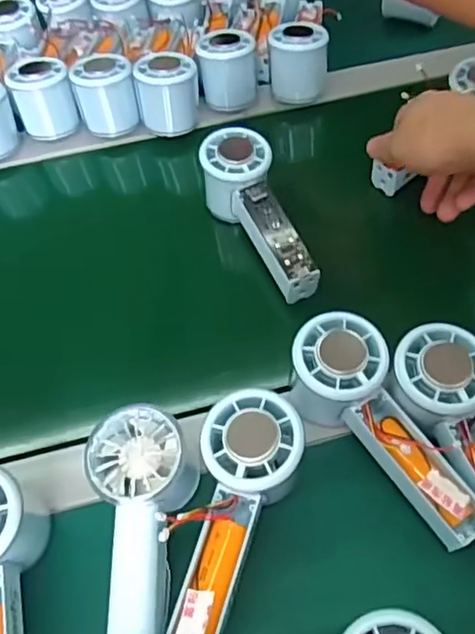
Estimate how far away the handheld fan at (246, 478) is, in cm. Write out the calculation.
Edge pixels: (269, 390), (189, 633)
True size ~ 14.1 cm
Apparent size = sqrt((269 - 189)**2 + (633 - 390)**2) = 256 px
Focal length ~ 580 px
Depth = focal length * true size / apparent size = 580 * 14.1 / 256 = 31.9 cm
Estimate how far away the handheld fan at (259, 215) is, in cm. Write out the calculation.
Edge pixels: (219, 128), (288, 304)
True size ~ 15.2 cm
Apparent size = sqrt((288 - 219)**2 + (304 - 128)**2) = 189 px
Depth = focal length * true size / apparent size = 580 * 15.2 / 189 = 46.6 cm
